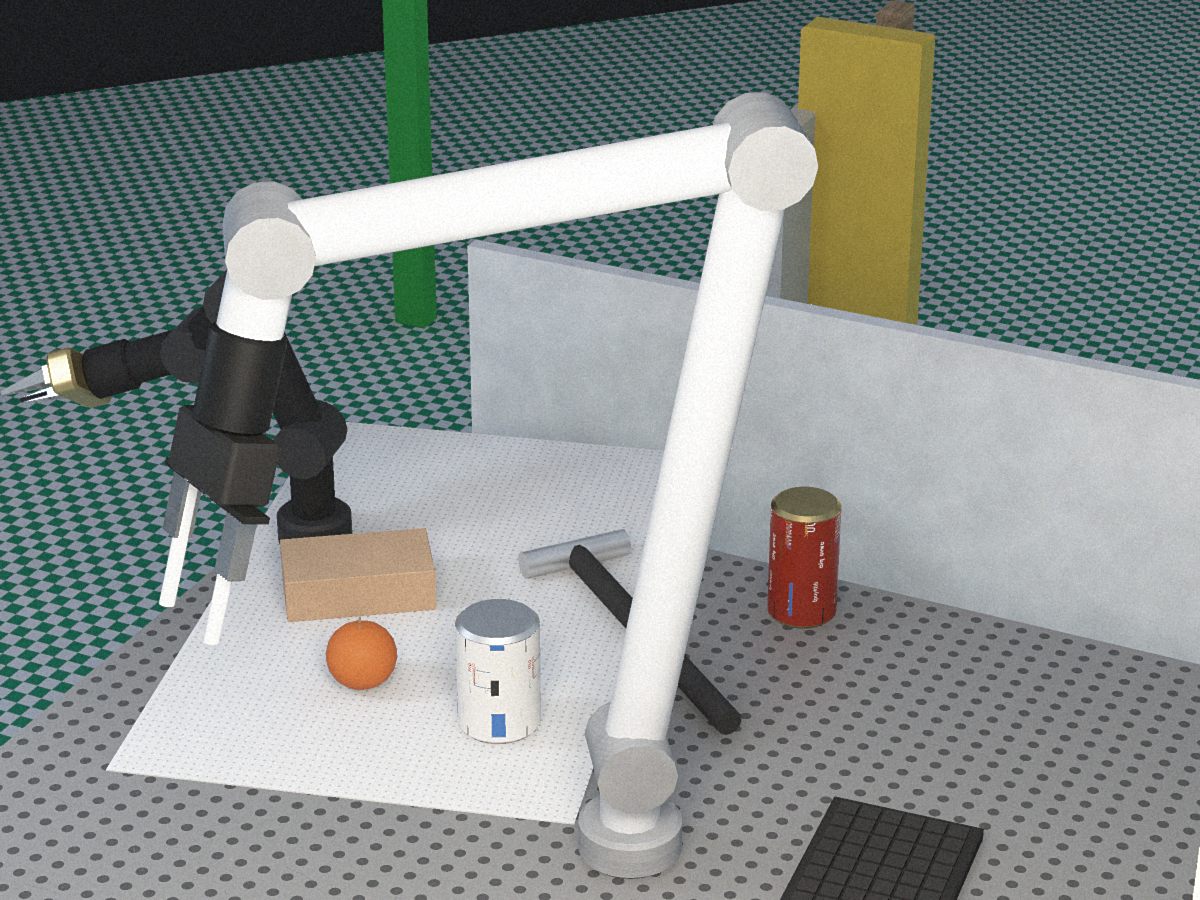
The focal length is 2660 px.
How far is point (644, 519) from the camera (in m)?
2.71
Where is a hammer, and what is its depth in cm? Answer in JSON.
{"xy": [619, 603], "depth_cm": 251.6}
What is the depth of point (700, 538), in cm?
205.7
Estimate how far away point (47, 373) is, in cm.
263.1
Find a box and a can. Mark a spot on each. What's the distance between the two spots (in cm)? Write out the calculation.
Box: at (358, 574), depth ≈ 252.3 cm
Can: at (498, 671), depth ≈ 230.8 cm
Difference across the image ≈ 15.9 cm
Depth difference = 252.3 − 230.8 = 21.5 cm
Total distance = √(difference across the image² + depth difference²) = √(15.9² + 21.5²) = 26.7 cm
